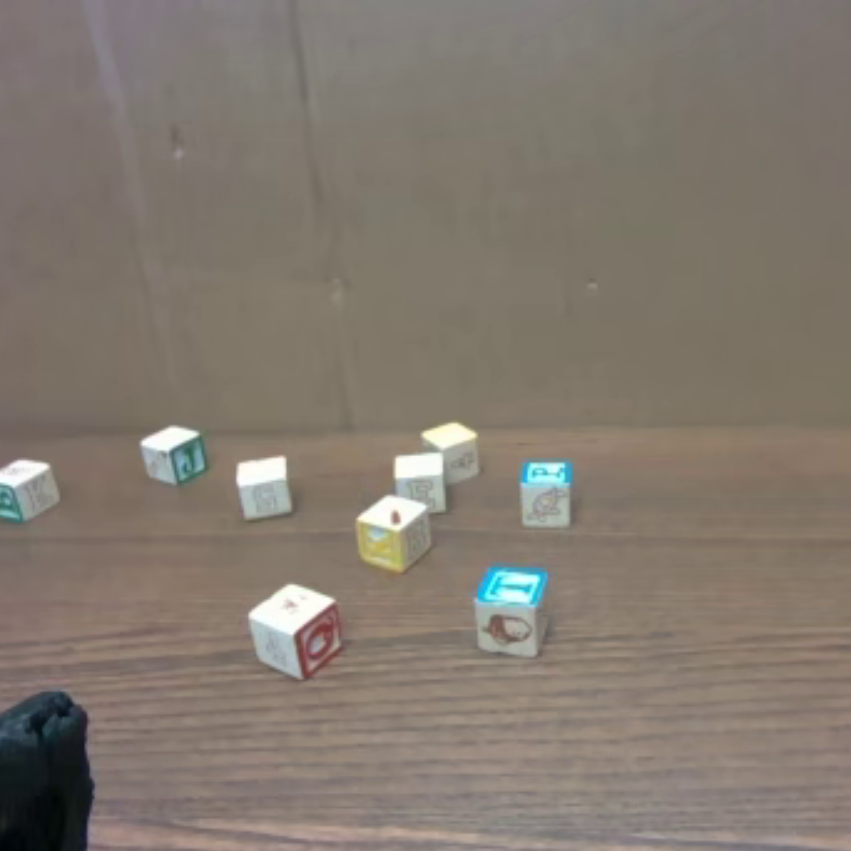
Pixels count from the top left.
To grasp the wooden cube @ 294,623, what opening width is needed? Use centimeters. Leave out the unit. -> 4.5
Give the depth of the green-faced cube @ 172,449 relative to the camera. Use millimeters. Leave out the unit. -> 567
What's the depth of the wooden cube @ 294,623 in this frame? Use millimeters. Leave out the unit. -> 377
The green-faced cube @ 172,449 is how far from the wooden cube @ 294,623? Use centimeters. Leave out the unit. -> 24.8
